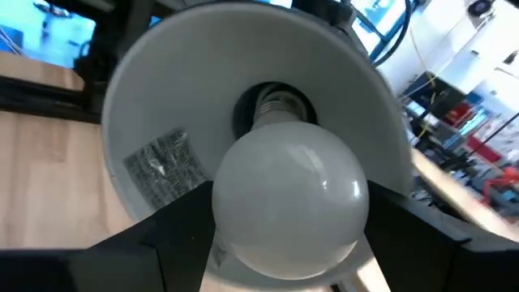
Give the depth of the lightbulb relative to the camera. Answer in centimetres. Answer in JSON. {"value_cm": 7.9}
Exercise: find the lateral displacement from the fingertips to the lightbulb. Answer in centimetres. Answer in JSON. Count right as positive. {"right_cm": -0.4}
